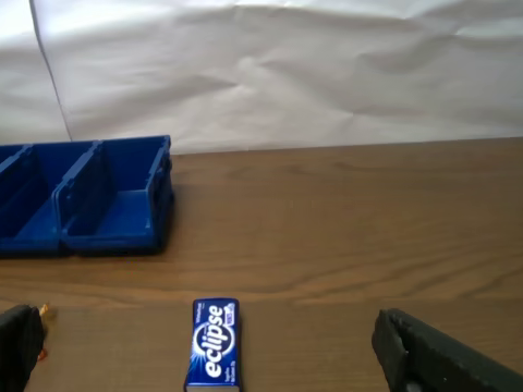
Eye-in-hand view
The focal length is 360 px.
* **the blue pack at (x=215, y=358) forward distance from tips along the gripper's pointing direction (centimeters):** 9
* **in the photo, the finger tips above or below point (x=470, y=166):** below
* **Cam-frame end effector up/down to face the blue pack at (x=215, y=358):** down
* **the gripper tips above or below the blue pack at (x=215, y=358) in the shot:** above
